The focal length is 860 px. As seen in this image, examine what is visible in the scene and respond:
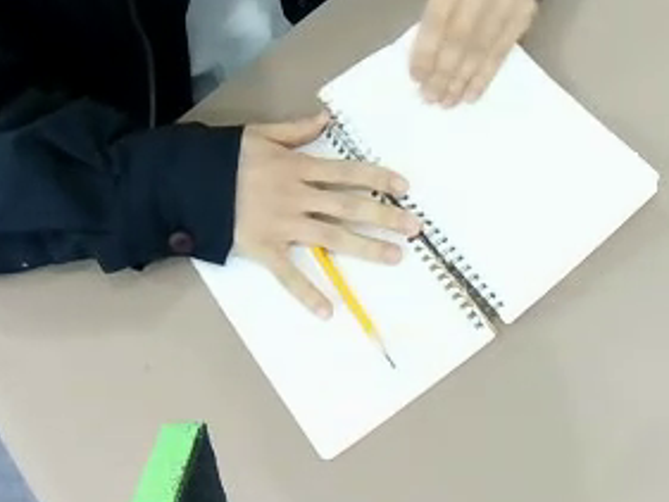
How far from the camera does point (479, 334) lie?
0.558m

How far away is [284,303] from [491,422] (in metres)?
0.162

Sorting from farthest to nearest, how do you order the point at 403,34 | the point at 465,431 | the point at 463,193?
1. the point at 403,34
2. the point at 463,193
3. the point at 465,431

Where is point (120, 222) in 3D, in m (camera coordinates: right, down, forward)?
(-0.145, -0.018, 0.571)

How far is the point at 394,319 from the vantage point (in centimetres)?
57.2

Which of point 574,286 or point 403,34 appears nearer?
point 574,286

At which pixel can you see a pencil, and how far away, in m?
(351,300), 0.582 m

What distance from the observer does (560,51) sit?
1.958 ft

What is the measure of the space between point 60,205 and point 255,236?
0.443 ft

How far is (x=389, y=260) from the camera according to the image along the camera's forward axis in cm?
57.4

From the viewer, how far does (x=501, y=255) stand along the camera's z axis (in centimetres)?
56.8

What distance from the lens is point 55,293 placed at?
63.4cm

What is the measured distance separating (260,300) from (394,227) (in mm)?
105

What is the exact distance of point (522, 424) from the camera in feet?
1.765

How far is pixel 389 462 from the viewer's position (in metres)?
0.551

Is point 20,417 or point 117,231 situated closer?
point 117,231

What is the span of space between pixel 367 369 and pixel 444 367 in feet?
0.165

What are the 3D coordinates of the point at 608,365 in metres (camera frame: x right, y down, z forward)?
(0.175, 0.076, 0.535)
